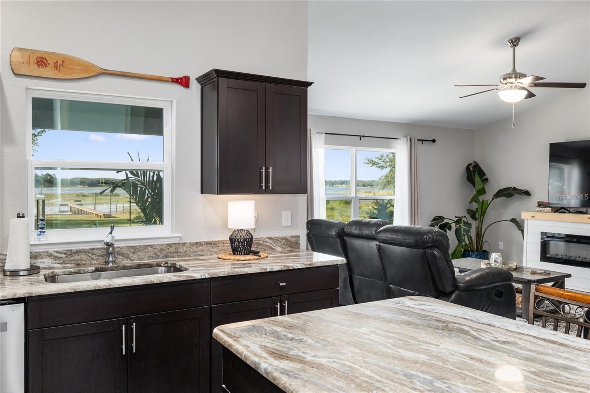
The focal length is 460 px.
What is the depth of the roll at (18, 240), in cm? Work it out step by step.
Endpoints: (17, 217), (17, 270)
Physical size ≈ 29.8 cm
Apparent size = 270 - 217 = 53 px
Depth = focal length × physical size / apparent size = 460 × 29.8 / 53 = 258.6 cm
